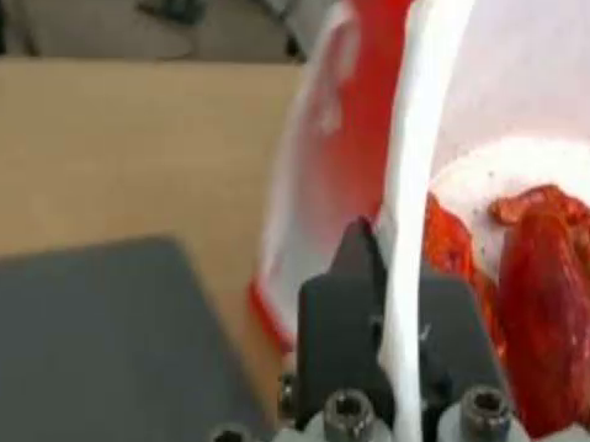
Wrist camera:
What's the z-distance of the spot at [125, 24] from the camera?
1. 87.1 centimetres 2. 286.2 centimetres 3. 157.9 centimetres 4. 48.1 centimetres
2

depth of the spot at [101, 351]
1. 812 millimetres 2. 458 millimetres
2

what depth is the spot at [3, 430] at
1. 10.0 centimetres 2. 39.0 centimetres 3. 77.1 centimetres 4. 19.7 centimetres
2

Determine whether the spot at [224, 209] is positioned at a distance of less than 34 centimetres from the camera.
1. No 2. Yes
1

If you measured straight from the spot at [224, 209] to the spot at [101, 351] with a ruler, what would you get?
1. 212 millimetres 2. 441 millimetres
1

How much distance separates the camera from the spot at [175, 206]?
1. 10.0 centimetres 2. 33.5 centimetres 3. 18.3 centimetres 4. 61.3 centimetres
4

